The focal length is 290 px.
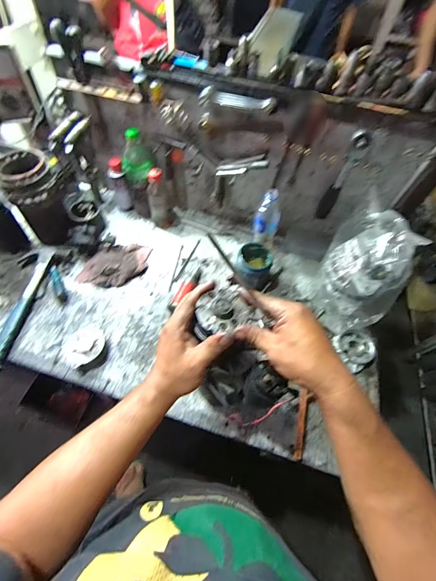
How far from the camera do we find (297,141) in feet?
2.06

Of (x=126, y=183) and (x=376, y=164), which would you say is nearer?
(x=376, y=164)

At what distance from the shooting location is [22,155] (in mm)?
682

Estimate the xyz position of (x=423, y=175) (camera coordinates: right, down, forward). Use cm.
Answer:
(43.3, -24.7, 60.3)

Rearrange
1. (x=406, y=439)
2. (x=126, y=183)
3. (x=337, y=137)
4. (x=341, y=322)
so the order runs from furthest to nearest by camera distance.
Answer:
(x=406, y=439), (x=126, y=183), (x=341, y=322), (x=337, y=137)

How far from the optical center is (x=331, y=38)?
1617 millimetres

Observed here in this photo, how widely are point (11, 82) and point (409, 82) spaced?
2.850 ft

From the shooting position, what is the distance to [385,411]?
1.77 meters

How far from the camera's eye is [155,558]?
0.27 metres

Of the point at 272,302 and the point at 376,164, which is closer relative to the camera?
the point at 272,302

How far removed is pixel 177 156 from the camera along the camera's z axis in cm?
75.2

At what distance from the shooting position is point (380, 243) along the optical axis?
597 mm

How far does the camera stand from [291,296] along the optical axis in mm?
792

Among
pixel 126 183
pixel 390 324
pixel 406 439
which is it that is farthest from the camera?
pixel 390 324

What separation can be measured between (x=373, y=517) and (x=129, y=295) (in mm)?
615

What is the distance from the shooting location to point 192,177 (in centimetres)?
81.2

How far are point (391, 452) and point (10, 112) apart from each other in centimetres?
102.6

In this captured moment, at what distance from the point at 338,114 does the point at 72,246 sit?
2.401 feet

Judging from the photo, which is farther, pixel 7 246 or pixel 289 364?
pixel 7 246

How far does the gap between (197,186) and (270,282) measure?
35.6 cm

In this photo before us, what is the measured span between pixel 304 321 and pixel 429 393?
5.064ft

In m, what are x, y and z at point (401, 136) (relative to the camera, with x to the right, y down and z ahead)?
(0.370, -0.313, 0.568)

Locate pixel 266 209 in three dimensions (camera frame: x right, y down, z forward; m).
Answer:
(0.120, -0.206, 0.704)
